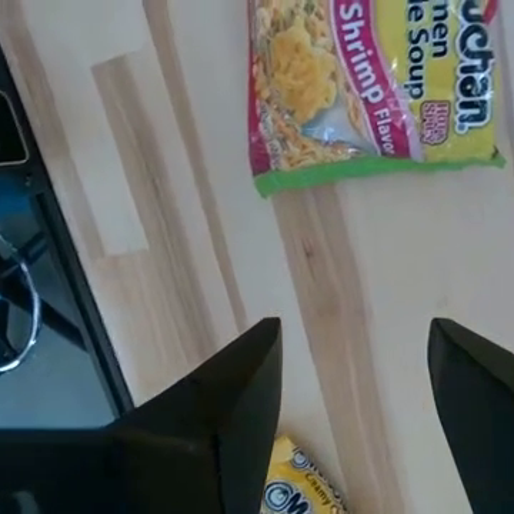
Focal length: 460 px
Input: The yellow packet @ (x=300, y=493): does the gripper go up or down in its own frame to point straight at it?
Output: down
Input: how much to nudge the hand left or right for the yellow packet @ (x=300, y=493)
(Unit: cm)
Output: left by 2.0
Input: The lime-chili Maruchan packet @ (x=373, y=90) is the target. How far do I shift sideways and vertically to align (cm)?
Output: right by 1.5; up by 5.5
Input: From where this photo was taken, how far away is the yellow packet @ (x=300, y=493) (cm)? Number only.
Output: 29.0
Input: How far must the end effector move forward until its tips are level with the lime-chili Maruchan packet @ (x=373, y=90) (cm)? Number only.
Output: 11.8
